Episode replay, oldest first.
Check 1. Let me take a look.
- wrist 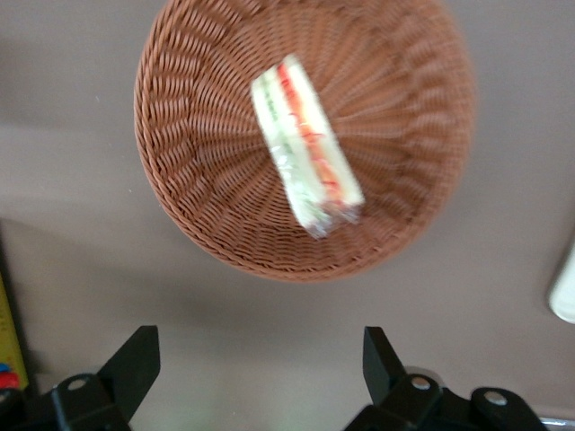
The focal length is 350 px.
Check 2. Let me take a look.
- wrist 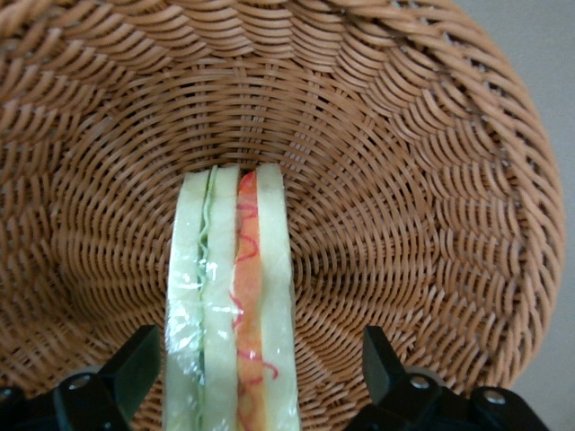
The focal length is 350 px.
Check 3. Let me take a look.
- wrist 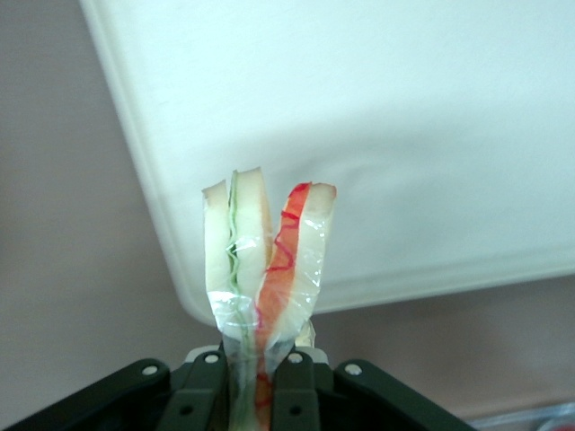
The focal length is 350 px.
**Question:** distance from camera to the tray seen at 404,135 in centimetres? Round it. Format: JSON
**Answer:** {"estimate_cm": 23}

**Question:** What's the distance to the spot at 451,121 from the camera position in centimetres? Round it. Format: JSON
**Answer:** {"estimate_cm": 23}

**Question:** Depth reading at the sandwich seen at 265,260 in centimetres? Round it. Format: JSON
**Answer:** {"estimate_cm": 13}

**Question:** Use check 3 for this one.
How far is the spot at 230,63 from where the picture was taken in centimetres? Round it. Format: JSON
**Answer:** {"estimate_cm": 22}

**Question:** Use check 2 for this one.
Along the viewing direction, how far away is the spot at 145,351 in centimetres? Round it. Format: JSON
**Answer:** {"estimate_cm": 13}

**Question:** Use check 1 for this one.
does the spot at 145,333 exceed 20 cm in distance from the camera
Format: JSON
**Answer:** {"estimate": false}

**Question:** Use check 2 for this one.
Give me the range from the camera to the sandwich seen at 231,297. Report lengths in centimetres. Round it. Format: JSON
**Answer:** {"estimate_cm": 14}

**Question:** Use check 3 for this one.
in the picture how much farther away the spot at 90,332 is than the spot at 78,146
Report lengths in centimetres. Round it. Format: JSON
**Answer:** {"estimate_cm": 5}

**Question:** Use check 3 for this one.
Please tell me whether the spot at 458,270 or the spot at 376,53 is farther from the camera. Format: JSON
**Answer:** {"estimate": "spot at 458,270"}

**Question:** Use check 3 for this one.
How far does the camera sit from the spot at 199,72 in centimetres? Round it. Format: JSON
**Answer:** {"estimate_cm": 22}

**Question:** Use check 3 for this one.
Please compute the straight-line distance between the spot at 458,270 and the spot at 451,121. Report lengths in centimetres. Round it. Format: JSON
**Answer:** {"estimate_cm": 12}

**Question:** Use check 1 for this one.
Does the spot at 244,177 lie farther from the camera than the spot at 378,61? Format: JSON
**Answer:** {"estimate": true}

